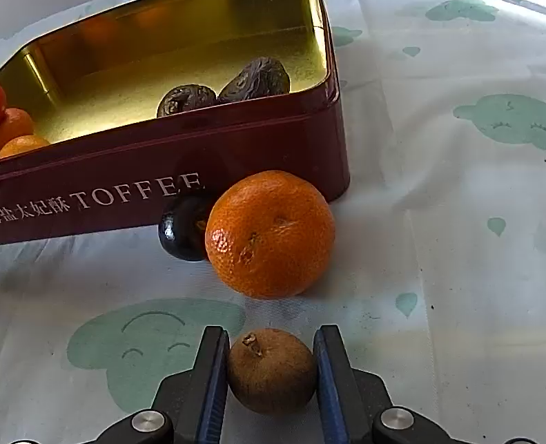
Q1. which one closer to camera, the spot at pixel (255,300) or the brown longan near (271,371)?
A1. the brown longan near (271,371)

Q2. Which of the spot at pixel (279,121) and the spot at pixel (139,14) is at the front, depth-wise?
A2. the spot at pixel (279,121)

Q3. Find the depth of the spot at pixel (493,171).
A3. approx. 16.0 centimetres

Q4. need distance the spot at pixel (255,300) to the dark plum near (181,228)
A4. approx. 3.7 centimetres

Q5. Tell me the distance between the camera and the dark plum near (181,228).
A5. approx. 15.0 centimetres

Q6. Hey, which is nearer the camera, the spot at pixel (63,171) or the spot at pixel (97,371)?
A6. the spot at pixel (97,371)

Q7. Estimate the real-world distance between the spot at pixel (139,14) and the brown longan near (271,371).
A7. approx. 27.6 centimetres

